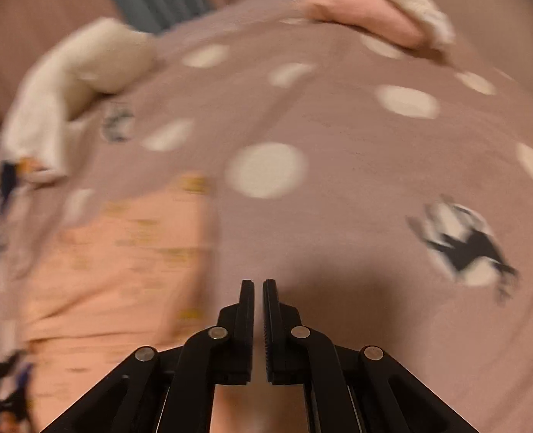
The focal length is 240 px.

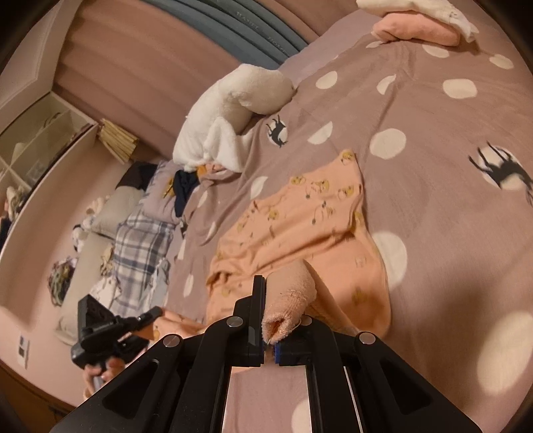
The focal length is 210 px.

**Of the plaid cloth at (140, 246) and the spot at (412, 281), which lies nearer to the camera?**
the spot at (412, 281)

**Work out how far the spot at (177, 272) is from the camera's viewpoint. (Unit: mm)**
618 mm

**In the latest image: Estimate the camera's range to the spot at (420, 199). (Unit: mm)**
174 mm

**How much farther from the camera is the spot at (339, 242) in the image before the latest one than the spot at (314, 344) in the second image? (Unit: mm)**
98 mm

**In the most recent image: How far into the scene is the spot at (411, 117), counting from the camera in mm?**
218 mm

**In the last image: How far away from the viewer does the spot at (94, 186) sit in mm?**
1126 mm

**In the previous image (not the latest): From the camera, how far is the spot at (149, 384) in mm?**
47 mm

